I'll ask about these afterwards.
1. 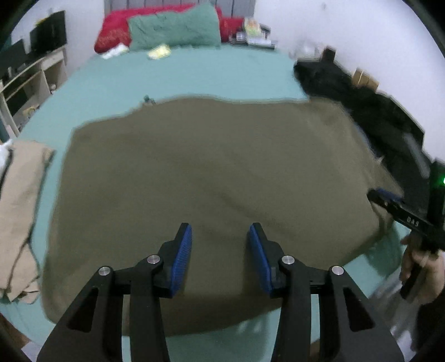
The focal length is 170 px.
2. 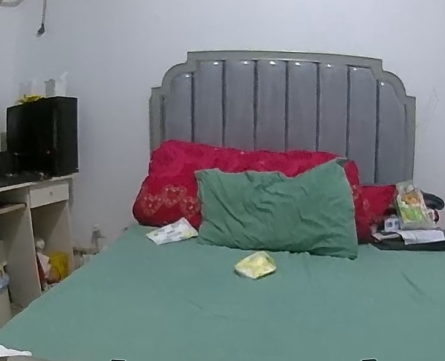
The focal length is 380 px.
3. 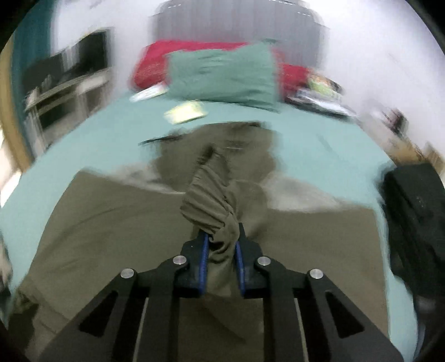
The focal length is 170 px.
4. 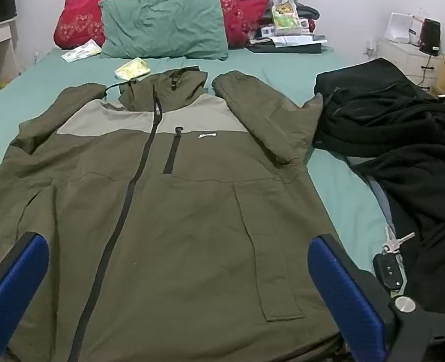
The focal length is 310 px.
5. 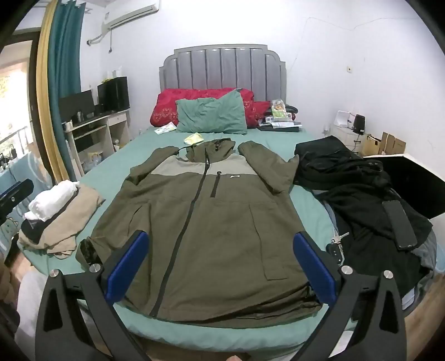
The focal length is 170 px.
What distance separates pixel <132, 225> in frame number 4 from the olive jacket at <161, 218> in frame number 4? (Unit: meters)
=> 0.04 metres
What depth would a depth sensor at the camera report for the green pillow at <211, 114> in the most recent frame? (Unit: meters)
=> 1.20 metres
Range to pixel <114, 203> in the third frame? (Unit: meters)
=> 0.27 metres
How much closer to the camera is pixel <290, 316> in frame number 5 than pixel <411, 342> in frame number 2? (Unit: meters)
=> 0.46 metres
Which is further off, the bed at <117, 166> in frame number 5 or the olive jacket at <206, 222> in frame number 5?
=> the bed
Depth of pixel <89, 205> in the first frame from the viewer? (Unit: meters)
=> 0.13 metres
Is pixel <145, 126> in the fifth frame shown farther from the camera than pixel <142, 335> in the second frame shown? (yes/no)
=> yes
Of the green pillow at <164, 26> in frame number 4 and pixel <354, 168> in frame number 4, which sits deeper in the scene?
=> the green pillow at <164, 26> in frame number 4
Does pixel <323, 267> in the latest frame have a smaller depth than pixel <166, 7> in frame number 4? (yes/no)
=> yes
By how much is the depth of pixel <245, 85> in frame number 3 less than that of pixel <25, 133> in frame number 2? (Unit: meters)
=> 1.12 metres
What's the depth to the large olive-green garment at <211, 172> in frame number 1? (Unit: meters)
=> 0.15 metres
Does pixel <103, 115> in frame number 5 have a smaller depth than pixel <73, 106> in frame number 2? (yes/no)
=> yes
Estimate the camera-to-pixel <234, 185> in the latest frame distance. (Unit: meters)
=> 0.58 metres
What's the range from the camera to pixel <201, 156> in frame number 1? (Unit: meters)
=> 0.16 metres
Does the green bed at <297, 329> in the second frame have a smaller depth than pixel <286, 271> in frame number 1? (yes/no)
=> no
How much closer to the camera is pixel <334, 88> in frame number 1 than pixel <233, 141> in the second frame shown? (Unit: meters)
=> 1.58 metres
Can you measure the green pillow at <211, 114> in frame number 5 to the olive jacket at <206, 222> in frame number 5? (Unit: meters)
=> 0.99 metres
